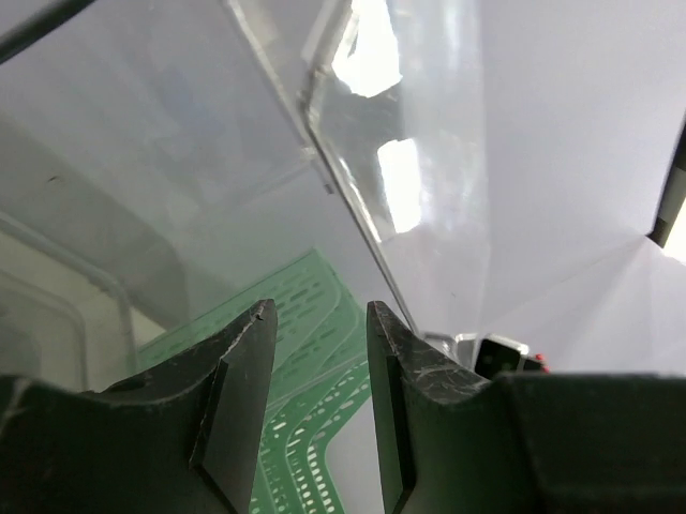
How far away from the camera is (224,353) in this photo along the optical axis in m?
0.093

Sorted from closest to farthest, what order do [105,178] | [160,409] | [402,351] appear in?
[160,409] < [402,351] < [105,178]

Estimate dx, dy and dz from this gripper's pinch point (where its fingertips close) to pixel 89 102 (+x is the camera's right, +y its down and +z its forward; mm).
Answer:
(-184, -140, 172)

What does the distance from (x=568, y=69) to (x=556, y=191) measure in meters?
0.252

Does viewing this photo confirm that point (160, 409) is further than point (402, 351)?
No

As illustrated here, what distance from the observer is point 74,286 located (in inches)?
14.85

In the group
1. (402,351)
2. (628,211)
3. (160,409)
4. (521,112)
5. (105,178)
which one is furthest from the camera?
(628,211)

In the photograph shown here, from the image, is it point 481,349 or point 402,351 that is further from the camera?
point 481,349

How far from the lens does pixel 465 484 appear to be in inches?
1.79

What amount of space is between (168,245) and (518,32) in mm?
493

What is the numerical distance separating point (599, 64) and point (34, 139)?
0.699 m

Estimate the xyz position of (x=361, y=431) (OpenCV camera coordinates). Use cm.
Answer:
(6.5, 41.2, 101.7)

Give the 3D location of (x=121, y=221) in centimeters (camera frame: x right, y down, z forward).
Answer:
(-20.0, -3.8, 39.2)

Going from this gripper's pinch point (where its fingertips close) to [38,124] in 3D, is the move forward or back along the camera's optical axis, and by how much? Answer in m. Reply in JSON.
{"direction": "forward", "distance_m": 0.161}

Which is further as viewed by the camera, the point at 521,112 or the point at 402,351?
the point at 521,112

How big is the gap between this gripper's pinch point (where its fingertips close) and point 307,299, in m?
0.337

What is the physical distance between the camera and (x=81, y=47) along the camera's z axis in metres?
0.294

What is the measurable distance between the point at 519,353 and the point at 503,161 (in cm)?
38.7

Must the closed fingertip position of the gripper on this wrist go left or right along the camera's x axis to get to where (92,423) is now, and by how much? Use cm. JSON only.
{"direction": "left", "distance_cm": 2.1}

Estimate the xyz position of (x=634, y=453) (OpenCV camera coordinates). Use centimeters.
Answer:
(2.2, 1.4, 3.0)

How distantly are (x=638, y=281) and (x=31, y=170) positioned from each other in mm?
1151

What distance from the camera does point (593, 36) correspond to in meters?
0.562

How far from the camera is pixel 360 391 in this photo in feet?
2.393

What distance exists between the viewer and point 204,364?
87mm

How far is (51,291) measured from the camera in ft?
1.199

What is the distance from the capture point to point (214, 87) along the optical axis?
14.15 inches

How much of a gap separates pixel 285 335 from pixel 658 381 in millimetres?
452
